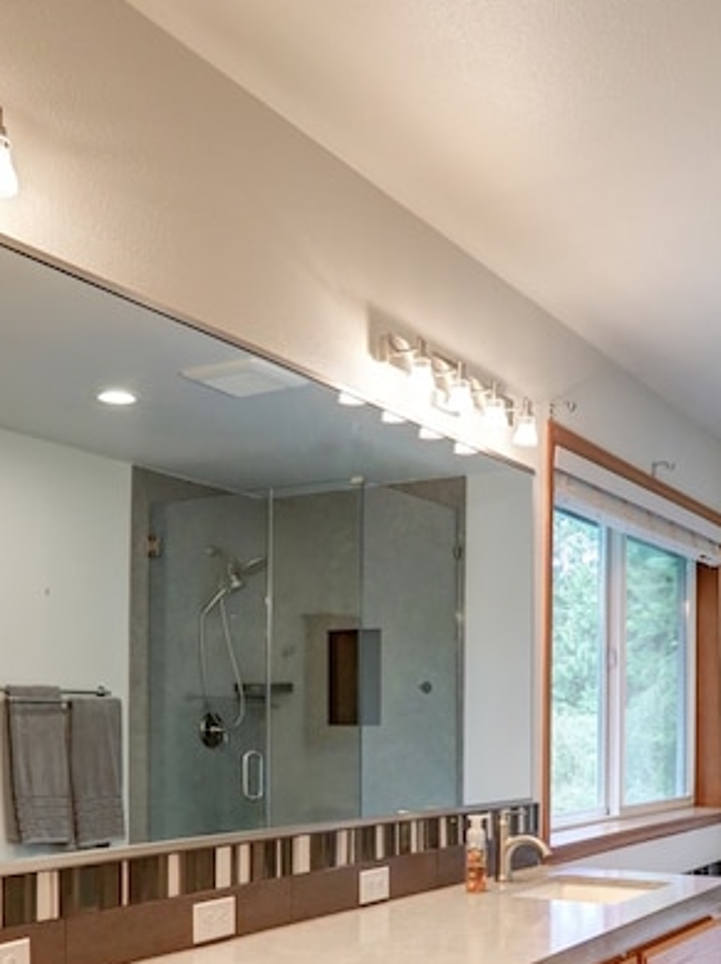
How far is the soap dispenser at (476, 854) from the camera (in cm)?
333.8
